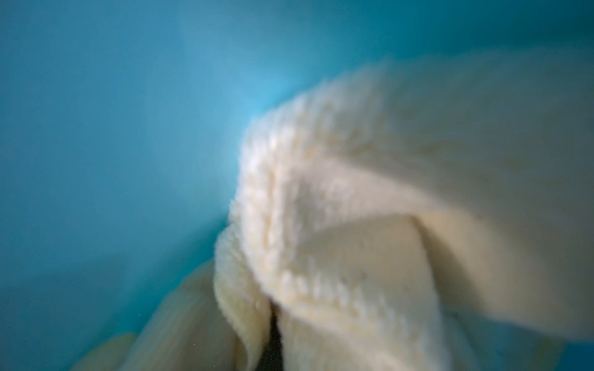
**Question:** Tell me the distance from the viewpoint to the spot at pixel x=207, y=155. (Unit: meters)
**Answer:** I'd estimate 0.069 m.

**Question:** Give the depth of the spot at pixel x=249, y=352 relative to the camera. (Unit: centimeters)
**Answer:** Estimated at 6.7 cm.

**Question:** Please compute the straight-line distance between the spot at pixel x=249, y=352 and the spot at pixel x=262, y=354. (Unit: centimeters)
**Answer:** I get 0.5 cm.

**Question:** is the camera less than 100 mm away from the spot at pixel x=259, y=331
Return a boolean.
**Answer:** true

